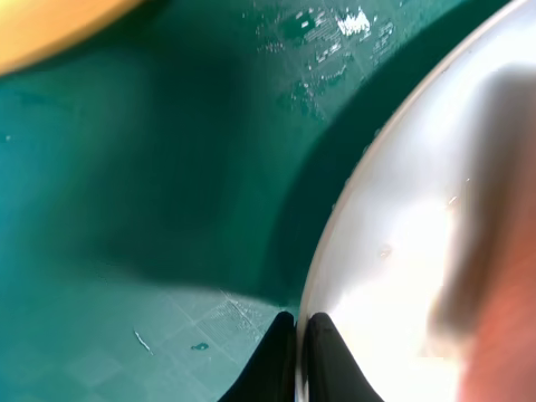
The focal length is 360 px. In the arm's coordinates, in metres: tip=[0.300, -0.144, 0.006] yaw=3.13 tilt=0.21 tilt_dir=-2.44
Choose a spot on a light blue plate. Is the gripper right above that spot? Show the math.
Light blue plate: at (423, 278)
Where the gripper would land: (293, 308)
Offset right in the image: about 0.038 m
Offset up in the image: about 0.007 m
Image right, in the arm's axes = (cos(yaw), sin(yaw)) = (cos(3.13), sin(3.13)) = (-1.000, 0.012)
Image up, in the arm's axes = (-sin(yaw), cos(yaw)) = (-0.012, -1.000)
Move = offset right * image right + offset up * image up = 0.038 * (-1.000, 0.012) + 0.007 * (-0.012, -1.000) = (-0.038, -0.007) m
Goal = tip + move = (0.300, -0.144) + (-0.038, -0.007) = (0.262, -0.151) m
Distance to move = sqrt((-0.038)^2 + (-0.007)^2) = 0.039 m
Lined up (within 0.02 m)? 0.039 >= 0.02, so no
